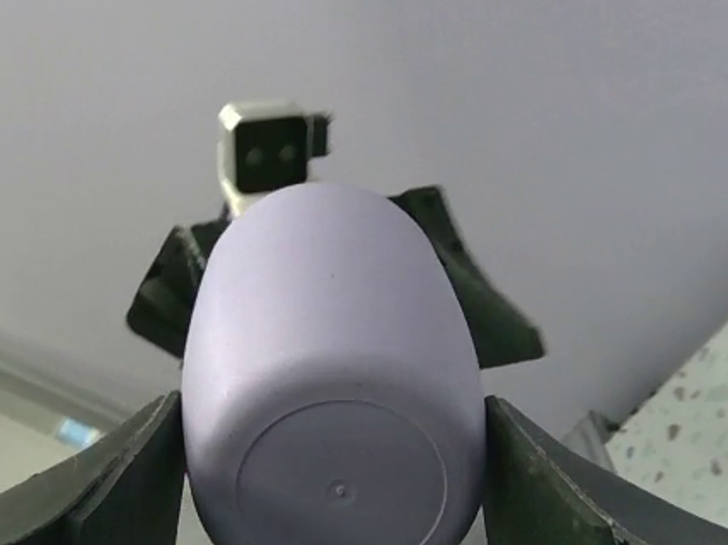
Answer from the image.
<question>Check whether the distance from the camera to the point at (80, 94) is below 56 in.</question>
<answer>yes</answer>
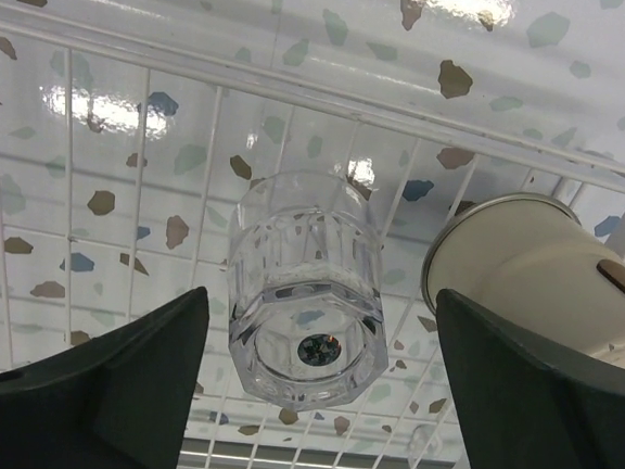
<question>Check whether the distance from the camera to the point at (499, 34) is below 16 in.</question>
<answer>yes</answer>
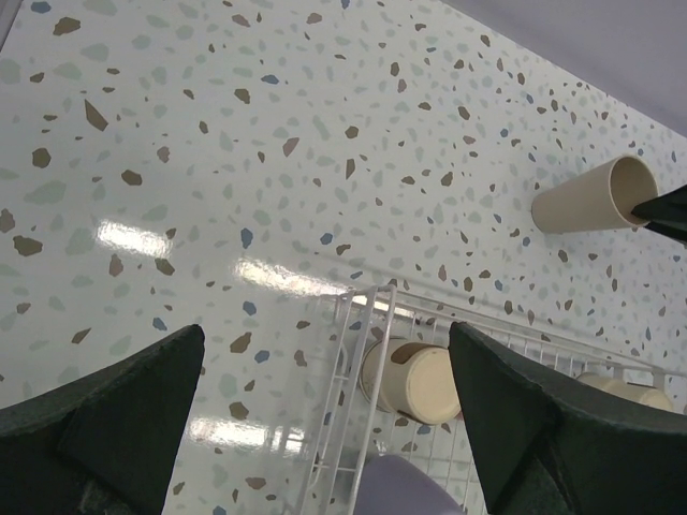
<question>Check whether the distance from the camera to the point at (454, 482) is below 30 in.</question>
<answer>yes</answer>
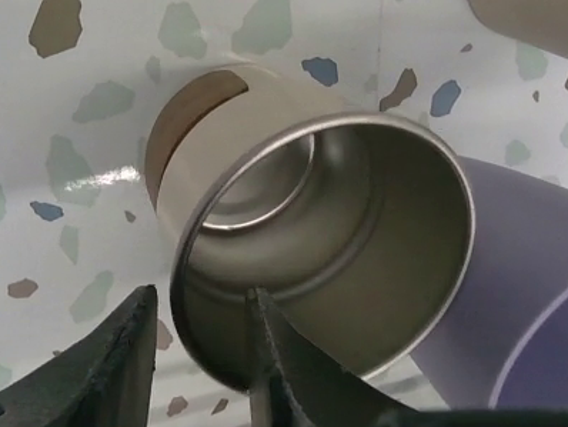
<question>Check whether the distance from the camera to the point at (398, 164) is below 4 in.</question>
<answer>no</answer>
